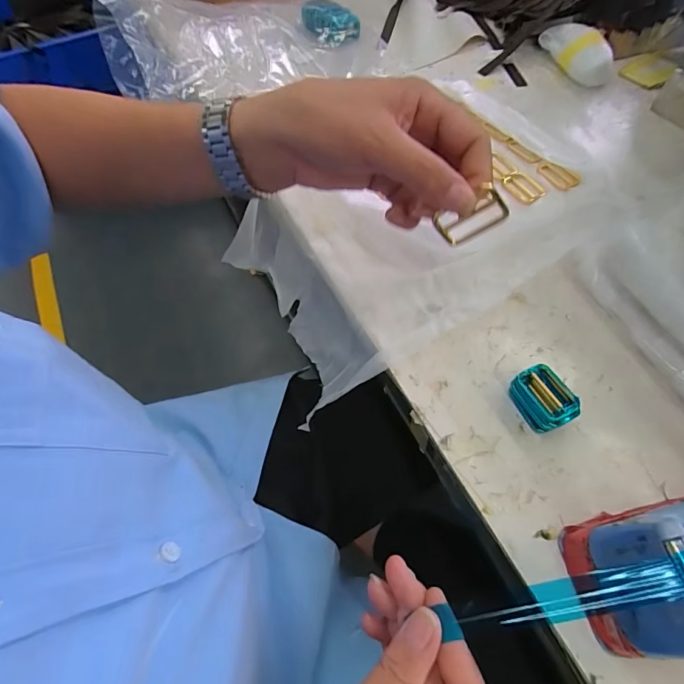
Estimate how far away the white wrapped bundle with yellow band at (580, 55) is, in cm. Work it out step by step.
Edges: (553, 26), (603, 85)
Real size ≈ 10.4 cm
Size in the image = √((603 - 553)² + (85 - 26)²) = 77 px
Focal length ≈ 410 px
Distance = focal length × real size / size in the image = 410 × 10.4 / 77 = 55.4 cm
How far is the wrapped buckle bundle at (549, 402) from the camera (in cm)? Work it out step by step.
Edges: (525, 369), (562, 426)
Real size ≈ 5.2 cm
Size in the image = √((562 - 525)² + (426 - 369)²) = 68 px
Distance = focal length × real size / size in the image = 410 × 5.2 / 68 = 31.4 cm
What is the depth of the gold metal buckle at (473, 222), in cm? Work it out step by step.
Edges: (439, 234), (502, 198)
Real size ≈ 4.8 cm
Size in the image = √((502 - 439)² + (234 - 198)²) = 73 px
Distance = focal length × real size / size in the image = 410 × 4.8 / 73 = 27.0 cm
